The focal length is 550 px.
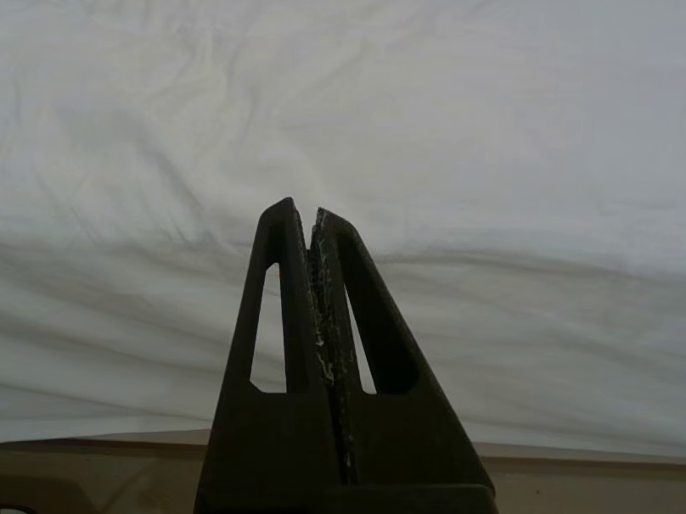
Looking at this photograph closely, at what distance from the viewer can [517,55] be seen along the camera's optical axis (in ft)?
1.301

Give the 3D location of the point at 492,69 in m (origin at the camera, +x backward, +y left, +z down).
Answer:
(-0.384, -0.099, -0.125)

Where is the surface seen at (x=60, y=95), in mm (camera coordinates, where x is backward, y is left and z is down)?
(-313, 171, -98)

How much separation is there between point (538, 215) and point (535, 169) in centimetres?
3.0

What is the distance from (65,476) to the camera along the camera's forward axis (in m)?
0.710

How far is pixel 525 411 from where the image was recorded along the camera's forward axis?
1.394ft

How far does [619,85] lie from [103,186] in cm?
34.4

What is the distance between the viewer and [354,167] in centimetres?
32.5

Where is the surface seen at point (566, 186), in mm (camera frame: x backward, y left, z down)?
(-347, -131, -42)

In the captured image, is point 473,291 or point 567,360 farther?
point 567,360

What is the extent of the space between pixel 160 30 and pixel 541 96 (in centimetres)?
26.1

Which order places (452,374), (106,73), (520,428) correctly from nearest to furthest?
(106,73) < (452,374) < (520,428)

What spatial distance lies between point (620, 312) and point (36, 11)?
17.43 inches

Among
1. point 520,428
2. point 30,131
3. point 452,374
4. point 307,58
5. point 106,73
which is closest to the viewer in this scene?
point 30,131

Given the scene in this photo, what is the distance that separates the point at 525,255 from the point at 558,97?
115mm

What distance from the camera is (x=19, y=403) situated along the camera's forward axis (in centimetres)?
41.2

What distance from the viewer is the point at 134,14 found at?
1.267 feet

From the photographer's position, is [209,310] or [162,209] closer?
[162,209]

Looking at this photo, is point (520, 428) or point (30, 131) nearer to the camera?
point (30, 131)

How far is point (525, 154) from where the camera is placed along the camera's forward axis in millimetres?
349

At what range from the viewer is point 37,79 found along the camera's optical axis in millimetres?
317

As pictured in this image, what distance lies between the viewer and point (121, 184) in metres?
0.300

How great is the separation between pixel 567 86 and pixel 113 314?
33.3 centimetres
